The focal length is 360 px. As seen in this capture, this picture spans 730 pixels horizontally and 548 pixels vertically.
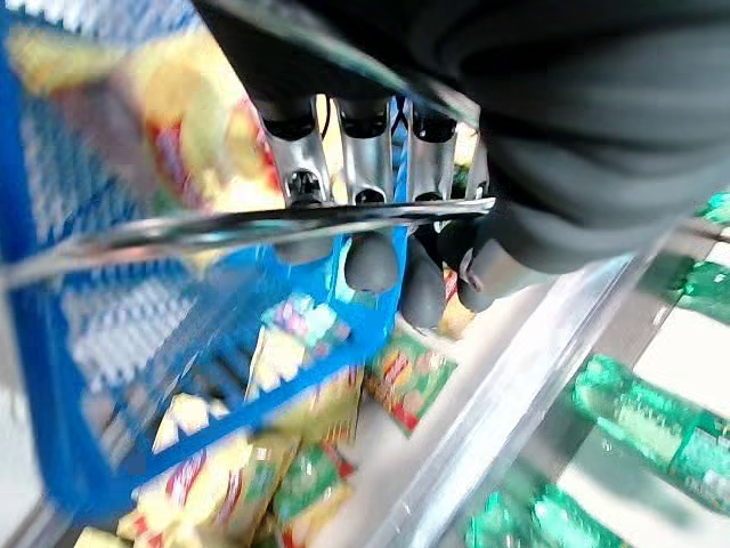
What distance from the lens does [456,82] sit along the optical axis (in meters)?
0.063

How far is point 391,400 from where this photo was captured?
61.2 centimetres

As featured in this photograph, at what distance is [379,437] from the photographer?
614 mm

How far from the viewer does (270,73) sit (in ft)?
0.273

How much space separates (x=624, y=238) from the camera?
0.230 ft

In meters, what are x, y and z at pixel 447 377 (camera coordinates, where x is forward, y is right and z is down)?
(0.589, 0.123, 0.137)

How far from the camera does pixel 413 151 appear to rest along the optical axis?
5.15 inches

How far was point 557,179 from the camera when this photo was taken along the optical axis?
0.061 meters

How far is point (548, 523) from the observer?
0.376m

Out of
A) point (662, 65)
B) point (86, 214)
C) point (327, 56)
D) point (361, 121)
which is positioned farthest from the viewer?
point (86, 214)

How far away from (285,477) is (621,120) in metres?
0.633

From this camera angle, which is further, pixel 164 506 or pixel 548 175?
pixel 164 506

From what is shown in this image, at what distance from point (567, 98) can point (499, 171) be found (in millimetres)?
22

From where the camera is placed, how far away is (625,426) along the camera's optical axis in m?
0.292

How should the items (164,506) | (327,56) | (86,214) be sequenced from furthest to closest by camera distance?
(164,506) → (86,214) → (327,56)

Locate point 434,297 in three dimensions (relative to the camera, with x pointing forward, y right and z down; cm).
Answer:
(12.8, 2.2, 0.1)

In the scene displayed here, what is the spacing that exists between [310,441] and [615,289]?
0.485 metres

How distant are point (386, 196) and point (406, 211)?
22 millimetres

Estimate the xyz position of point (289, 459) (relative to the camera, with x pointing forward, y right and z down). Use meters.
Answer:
(0.555, -0.130, 0.256)

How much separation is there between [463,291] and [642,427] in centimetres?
26.9

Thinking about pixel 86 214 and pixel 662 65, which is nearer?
pixel 662 65

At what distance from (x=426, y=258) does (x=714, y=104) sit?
0.091 m

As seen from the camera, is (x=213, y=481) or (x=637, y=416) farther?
(x=213, y=481)
